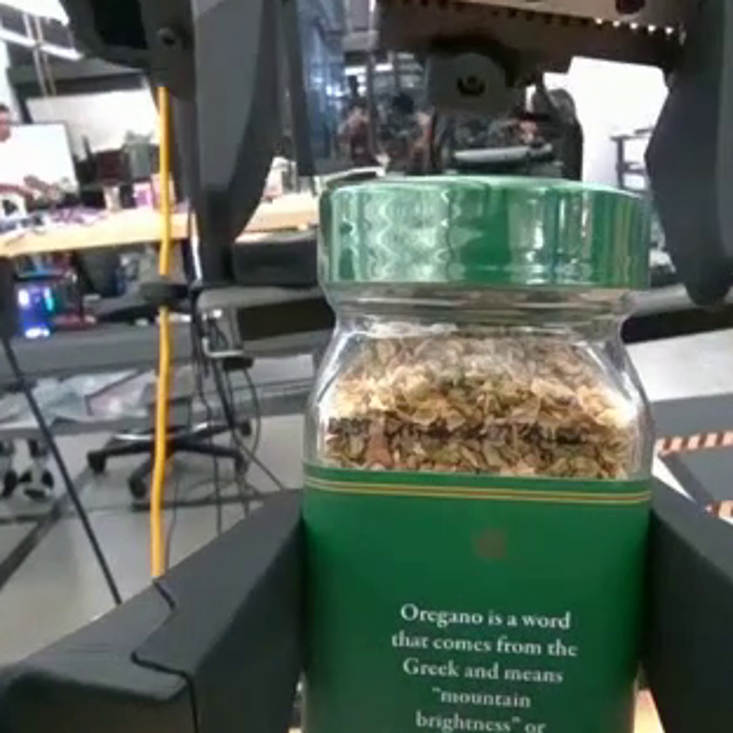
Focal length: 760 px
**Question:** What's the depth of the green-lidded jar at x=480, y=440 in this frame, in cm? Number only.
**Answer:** 8.6

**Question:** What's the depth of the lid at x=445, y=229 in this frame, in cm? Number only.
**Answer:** 8.4

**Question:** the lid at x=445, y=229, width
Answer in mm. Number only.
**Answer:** 12

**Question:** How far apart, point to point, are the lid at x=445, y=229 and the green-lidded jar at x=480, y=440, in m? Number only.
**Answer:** 0.024

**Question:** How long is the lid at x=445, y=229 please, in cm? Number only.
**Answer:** 3.9

